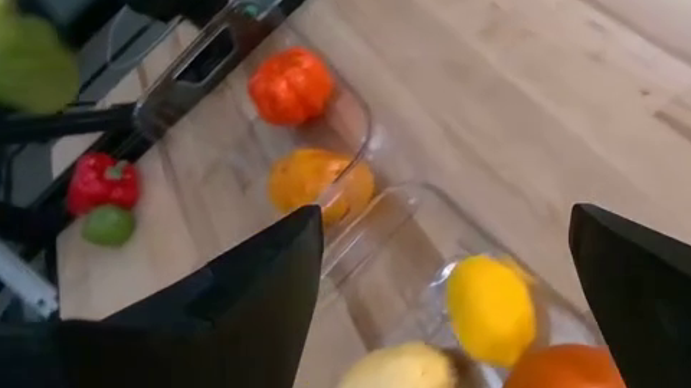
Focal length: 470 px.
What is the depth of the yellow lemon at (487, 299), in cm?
26.9
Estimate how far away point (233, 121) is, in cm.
54.3
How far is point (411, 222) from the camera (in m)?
0.378
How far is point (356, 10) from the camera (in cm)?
52.6
